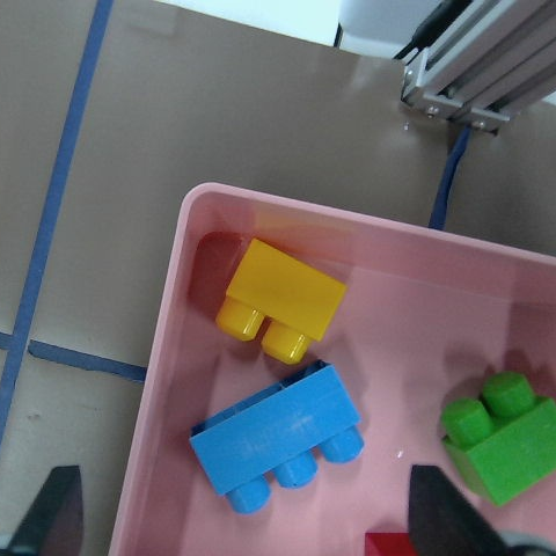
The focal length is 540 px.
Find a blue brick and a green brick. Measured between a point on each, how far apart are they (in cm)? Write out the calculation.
Blue brick: pixel (270, 431), depth ≈ 31.4 cm
Green brick: pixel (507, 440), depth ≈ 31.7 cm
Difference across the image ≈ 14.1 cm
Depth difference = 31.7 - 31.4 = 0.3 cm
Straight-line distance = √(difference across the image² + depth difference²) = √(14.1² + 0.3²) = 14.1 cm
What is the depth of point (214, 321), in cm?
34.7
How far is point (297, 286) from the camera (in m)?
0.319
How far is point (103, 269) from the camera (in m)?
0.350
